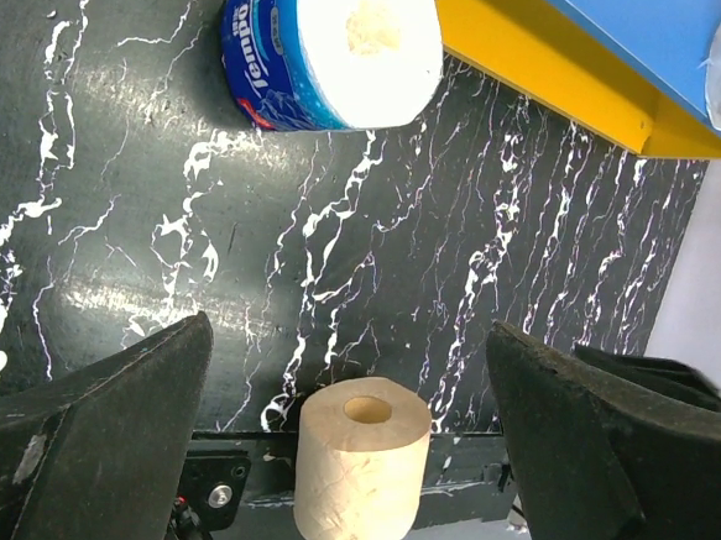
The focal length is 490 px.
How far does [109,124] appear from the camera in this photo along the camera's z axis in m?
0.300

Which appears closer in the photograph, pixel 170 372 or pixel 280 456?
pixel 170 372

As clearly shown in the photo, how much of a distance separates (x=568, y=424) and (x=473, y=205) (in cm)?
44.2

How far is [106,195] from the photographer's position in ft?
1.012

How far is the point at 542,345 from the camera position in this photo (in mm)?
118

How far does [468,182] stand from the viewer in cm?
50.5

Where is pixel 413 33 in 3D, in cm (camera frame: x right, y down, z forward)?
(3.2, -14.0, 28.5)

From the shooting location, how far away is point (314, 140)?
388mm

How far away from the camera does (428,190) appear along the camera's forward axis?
475 mm

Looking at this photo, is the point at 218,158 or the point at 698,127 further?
the point at 698,127

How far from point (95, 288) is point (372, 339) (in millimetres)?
252

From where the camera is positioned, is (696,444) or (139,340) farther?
(139,340)

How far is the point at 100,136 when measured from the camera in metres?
0.298

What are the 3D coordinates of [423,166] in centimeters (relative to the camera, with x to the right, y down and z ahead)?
(6.0, -9.9, 46.3)

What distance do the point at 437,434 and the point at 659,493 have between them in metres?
0.533

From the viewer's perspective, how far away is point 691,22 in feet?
1.366

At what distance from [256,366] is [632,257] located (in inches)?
25.06

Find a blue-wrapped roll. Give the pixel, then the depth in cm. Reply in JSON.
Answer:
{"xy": [335, 41], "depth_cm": 25.9}
